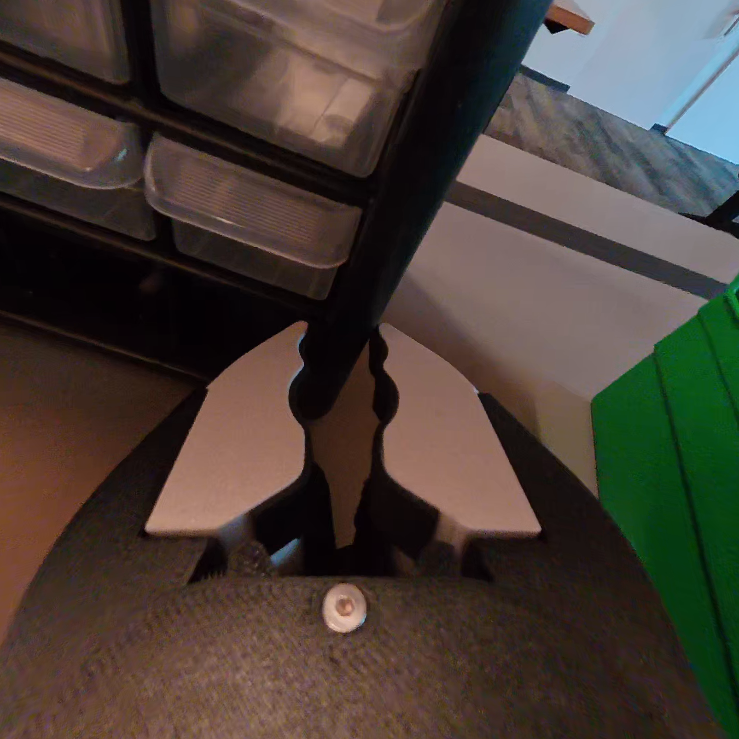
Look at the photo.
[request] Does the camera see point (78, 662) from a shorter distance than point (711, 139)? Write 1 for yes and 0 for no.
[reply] 1
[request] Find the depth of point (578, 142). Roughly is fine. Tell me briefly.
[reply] Estimated at 295 cm.
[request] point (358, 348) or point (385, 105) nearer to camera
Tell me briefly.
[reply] Point (385, 105).
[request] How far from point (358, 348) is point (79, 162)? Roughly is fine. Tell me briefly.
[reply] About 9 cm apart.
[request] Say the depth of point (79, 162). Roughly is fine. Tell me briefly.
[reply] Roughly 8 cm from the viewpoint.
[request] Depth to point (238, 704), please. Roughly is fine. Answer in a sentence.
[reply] It's about 4 cm away.
